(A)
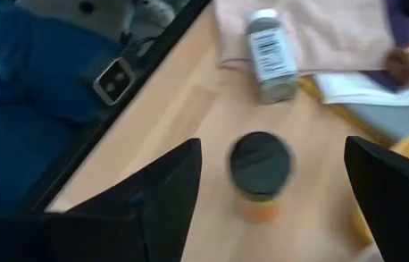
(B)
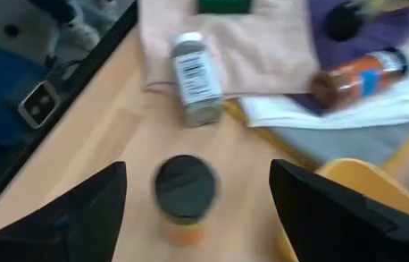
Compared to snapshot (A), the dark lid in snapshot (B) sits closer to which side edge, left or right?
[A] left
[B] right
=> A
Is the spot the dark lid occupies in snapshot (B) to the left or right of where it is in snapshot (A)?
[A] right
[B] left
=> B
